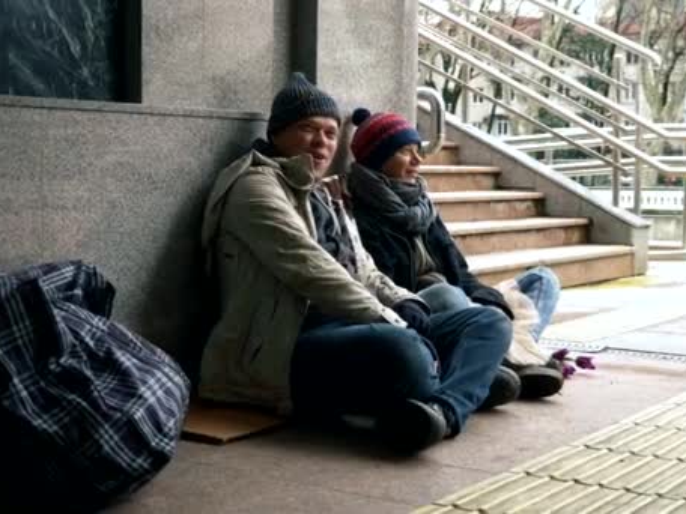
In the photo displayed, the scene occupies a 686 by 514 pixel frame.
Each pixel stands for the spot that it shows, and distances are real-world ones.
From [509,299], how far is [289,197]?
1.40 meters

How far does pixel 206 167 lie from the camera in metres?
4.72

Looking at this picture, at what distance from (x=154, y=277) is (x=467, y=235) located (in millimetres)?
4521

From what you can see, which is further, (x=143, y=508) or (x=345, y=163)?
(x=345, y=163)

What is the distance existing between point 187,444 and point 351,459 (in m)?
0.57

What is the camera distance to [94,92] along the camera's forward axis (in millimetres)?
4674

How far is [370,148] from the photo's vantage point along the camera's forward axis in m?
4.93

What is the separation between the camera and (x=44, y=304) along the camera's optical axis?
332cm

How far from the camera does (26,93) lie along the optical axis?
4374 millimetres

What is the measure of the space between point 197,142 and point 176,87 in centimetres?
37

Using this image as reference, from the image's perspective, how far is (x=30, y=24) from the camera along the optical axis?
4.39 m

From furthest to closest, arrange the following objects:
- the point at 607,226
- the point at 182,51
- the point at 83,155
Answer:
the point at 607,226, the point at 182,51, the point at 83,155

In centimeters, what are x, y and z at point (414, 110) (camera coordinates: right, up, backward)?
(36, 75, -615)

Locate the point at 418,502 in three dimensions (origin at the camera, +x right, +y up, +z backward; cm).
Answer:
(21, -68, -333)

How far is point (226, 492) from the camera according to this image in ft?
11.2

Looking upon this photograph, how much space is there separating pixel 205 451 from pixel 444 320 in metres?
1.05

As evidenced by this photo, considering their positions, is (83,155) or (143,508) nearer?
(143,508)

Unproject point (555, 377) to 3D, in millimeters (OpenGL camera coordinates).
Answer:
(832, -473, -4709)

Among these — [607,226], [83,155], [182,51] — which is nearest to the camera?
[83,155]

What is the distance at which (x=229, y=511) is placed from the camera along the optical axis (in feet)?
10.6

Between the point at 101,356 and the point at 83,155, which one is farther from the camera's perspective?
the point at 83,155

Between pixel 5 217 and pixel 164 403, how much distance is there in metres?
0.97

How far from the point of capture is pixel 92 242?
4268 mm
